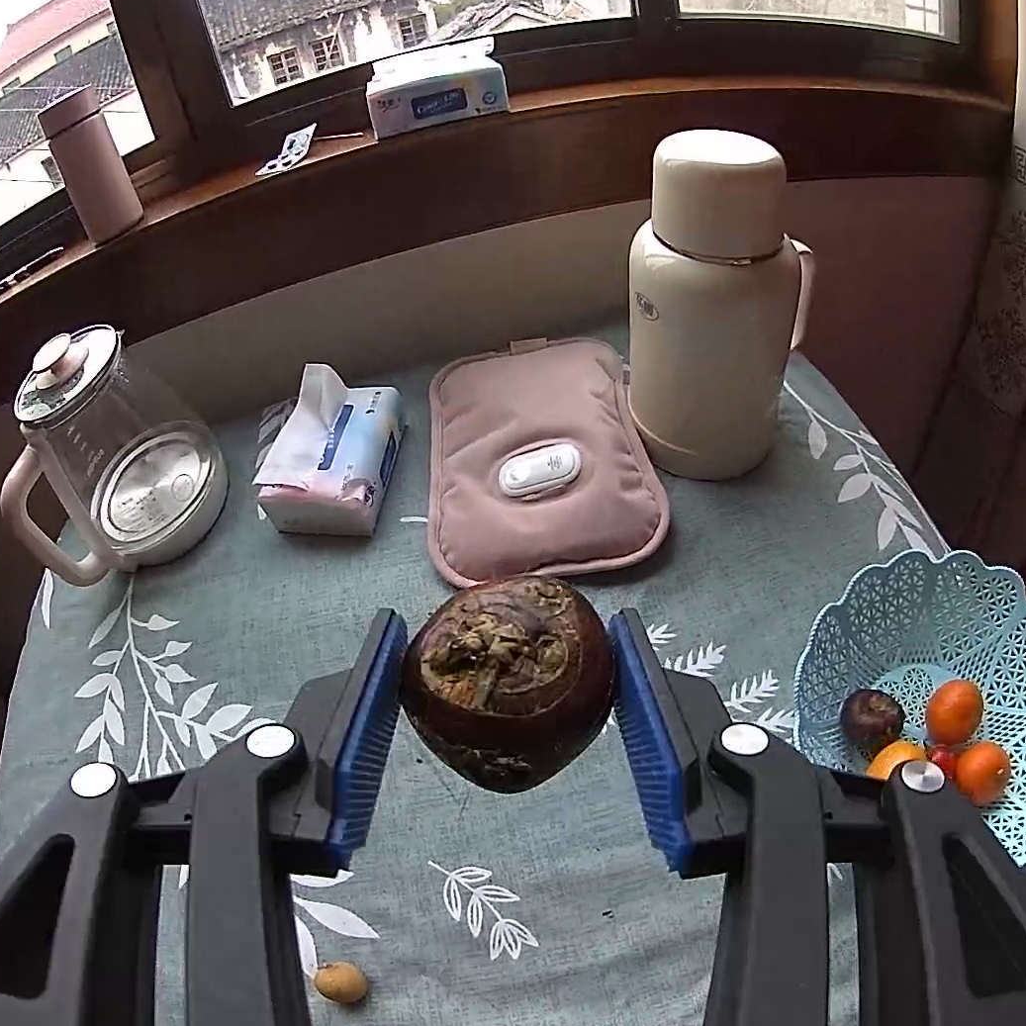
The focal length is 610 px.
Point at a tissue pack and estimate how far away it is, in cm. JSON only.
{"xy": [324, 475], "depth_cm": 45.0}
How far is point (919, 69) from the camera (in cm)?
55.5
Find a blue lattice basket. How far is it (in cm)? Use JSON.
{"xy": [912, 622], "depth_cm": 32.4}
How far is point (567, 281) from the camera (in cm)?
61.5
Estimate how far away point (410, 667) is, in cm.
10.7
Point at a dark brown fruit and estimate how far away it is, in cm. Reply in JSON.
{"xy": [506, 690], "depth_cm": 9.7}
